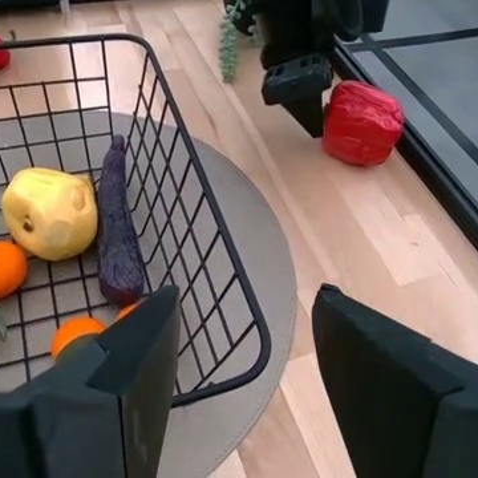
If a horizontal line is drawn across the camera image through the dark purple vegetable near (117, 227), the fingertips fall below it.
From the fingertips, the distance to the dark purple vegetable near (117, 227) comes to 0.242 m.
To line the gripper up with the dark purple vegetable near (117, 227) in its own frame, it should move 0.081 m left and 0.055 m down.
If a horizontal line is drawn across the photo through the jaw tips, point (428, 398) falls below it.
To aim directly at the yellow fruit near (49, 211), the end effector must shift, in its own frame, down.
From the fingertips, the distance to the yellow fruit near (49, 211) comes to 0.243 m.
